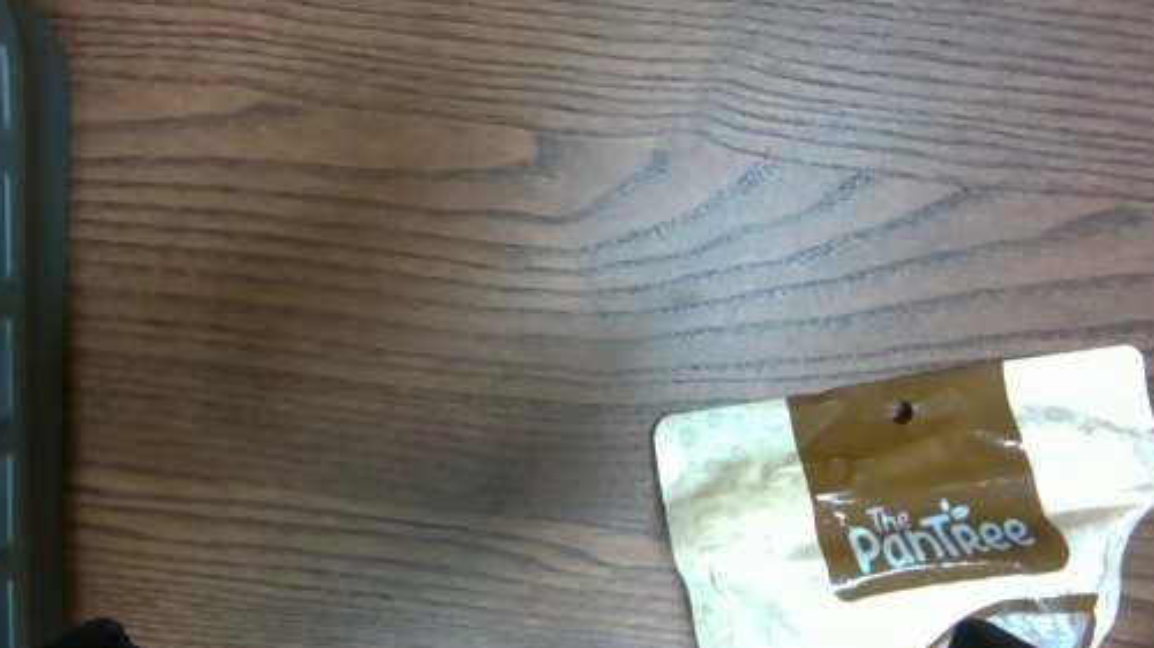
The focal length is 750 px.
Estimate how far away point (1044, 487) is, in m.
0.247
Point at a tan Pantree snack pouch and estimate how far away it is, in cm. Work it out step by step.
Pixel: (905, 503)
Endpoints: (696, 625), (1123, 553)
Apparent span = sqrt((1123 - 696)^2 + (625 - 553)^2) = 433 px
True span ≈ 14.7 cm
Depth = focal length * true span / apparent span = 750 * 14.7 / 433 = 25.5 cm
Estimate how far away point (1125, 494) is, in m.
0.248
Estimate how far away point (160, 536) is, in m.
0.252
